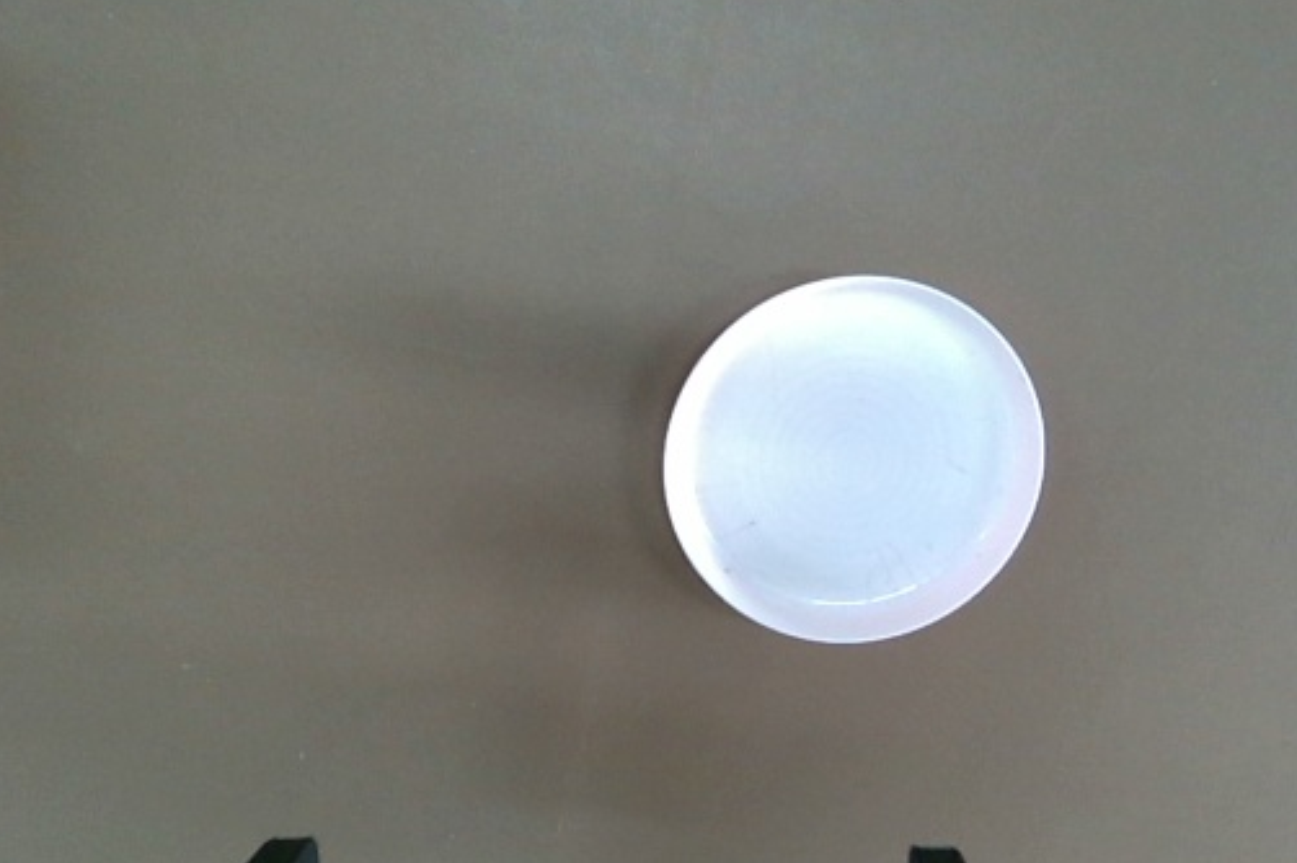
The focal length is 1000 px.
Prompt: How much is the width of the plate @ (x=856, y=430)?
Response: 18.4 centimeters or so.

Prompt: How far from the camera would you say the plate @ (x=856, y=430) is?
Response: Maybe 49.1 centimeters.

